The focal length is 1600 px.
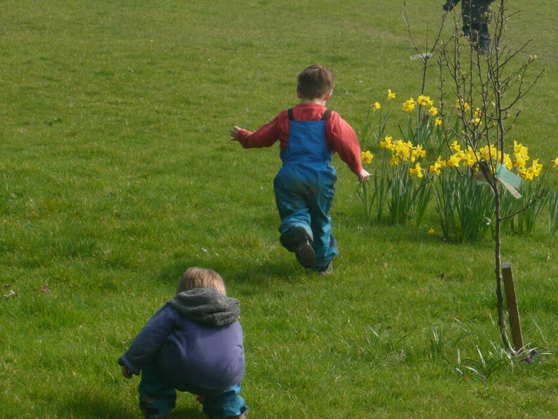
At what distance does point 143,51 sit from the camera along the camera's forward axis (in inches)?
1238

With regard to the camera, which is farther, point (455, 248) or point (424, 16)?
point (424, 16)

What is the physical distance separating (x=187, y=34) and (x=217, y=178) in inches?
676

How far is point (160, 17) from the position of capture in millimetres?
38293

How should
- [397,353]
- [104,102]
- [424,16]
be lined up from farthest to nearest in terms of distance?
1. [424,16]
2. [104,102]
3. [397,353]

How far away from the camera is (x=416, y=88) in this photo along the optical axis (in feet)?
94.2

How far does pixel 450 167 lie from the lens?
15377 millimetres

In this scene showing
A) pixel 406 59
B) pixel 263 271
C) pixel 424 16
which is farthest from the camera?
pixel 424 16

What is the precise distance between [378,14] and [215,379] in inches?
1406

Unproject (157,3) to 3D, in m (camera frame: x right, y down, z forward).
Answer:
(-3.13, -5.29, 41.00)

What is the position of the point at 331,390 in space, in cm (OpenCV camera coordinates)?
(29, 102, 901)

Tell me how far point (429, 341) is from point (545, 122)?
644 inches

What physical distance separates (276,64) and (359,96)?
3.81 m

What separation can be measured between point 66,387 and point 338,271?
461 cm

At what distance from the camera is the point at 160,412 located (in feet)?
26.6

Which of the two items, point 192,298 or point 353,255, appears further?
point 353,255

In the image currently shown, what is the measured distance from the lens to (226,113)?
24954mm

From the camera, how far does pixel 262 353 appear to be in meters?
9.94

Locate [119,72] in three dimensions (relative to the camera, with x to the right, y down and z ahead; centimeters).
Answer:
(-282, -242, 2821)

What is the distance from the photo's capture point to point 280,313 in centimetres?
1126

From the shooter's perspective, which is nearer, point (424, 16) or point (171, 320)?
point (171, 320)

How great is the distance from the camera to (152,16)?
38.4 m

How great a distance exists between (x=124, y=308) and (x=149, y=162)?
27.5 feet
